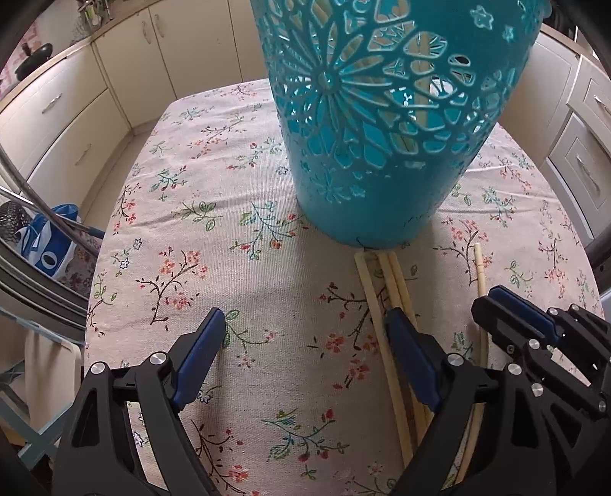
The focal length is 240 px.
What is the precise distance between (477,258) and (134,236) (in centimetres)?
25.6

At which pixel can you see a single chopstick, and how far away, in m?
[479,271], 0.128 m

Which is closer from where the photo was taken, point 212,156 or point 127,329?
point 127,329

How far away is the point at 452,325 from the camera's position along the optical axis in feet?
0.37

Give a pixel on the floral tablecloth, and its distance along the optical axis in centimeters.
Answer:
[228, 190], 16.8 centimeters

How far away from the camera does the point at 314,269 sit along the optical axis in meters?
0.14

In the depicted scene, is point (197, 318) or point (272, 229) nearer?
point (197, 318)

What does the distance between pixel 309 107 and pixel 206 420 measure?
15.1 centimetres

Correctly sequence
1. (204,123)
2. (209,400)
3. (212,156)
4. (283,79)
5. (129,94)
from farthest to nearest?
(129,94)
(204,123)
(212,156)
(209,400)
(283,79)

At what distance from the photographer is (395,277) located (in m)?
0.13

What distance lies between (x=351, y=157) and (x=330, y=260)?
0.07 metres

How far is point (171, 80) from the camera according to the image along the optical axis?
0.81 m

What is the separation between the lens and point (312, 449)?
8.3cm

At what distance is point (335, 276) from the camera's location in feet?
0.43

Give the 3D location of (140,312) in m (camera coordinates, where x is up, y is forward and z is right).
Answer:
(-0.041, 0.120, -0.105)

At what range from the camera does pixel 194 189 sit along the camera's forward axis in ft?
0.56

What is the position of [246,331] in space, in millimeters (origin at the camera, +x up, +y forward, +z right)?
(-44, 117, -30)

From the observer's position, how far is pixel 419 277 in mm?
129

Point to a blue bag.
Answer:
[46,247]

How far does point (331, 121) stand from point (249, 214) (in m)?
0.10

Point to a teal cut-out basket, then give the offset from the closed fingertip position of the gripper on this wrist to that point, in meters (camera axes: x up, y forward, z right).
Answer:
[382,152], offset (0.068, -0.056, 0.028)
